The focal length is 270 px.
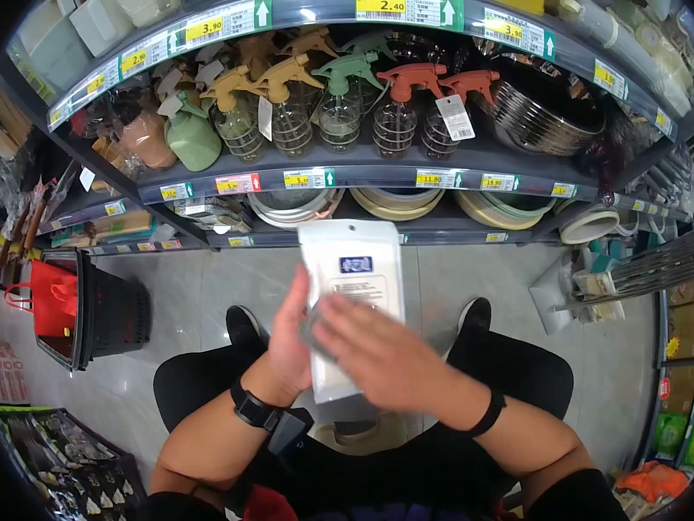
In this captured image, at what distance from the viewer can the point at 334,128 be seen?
0.465m

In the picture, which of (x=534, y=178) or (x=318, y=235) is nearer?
(x=318, y=235)

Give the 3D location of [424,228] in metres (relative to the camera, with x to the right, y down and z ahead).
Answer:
(0.251, -0.101, 0.832)

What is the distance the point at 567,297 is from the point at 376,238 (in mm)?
954

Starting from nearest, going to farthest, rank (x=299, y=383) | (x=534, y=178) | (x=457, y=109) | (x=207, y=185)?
(x=299, y=383) < (x=457, y=109) < (x=534, y=178) < (x=207, y=185)

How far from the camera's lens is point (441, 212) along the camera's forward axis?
775 millimetres

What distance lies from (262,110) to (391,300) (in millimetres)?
343

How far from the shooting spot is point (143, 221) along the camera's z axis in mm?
773

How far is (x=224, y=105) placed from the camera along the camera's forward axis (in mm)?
339

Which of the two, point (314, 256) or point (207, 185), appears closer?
point (314, 256)

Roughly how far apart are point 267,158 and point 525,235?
2.965 feet

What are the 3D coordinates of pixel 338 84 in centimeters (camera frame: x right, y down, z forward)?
(-1.6, -25.5, 32.8)

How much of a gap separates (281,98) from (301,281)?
271 mm

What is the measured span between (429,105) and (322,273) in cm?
32.9

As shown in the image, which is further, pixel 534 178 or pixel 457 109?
pixel 534 178

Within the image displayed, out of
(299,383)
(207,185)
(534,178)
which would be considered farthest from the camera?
(207,185)

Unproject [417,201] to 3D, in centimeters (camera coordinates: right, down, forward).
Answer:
(18.1, -15.2, 66.2)

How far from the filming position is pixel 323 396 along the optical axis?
0.286 meters

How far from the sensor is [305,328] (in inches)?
10.72

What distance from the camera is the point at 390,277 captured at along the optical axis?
0.339 meters

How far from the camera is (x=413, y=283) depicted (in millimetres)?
906

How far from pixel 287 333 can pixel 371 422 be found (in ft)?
2.797

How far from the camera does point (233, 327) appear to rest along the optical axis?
0.844 metres
